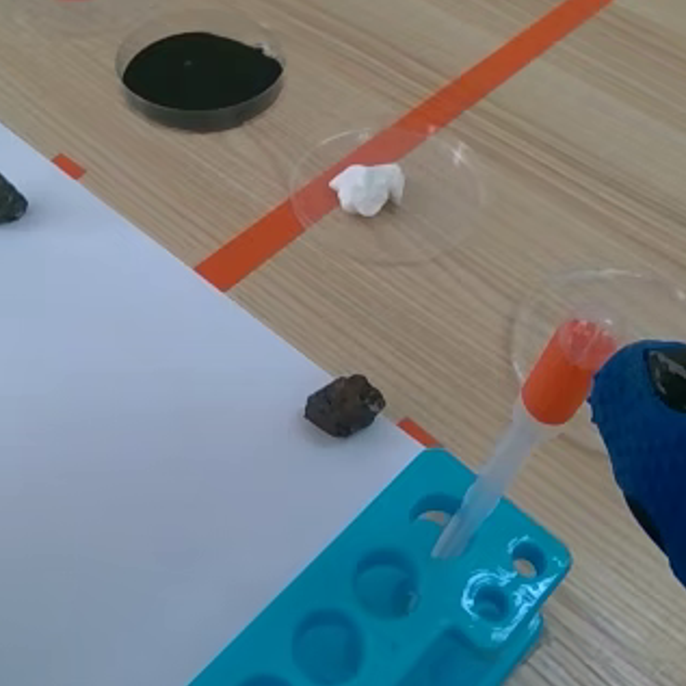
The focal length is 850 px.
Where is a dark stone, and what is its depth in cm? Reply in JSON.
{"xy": [345, 407], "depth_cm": 31.3}
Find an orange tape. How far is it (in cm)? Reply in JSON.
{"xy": [275, 228], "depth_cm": 39.0}
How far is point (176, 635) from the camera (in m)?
0.280
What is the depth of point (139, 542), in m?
0.299
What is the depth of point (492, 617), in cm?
26.7
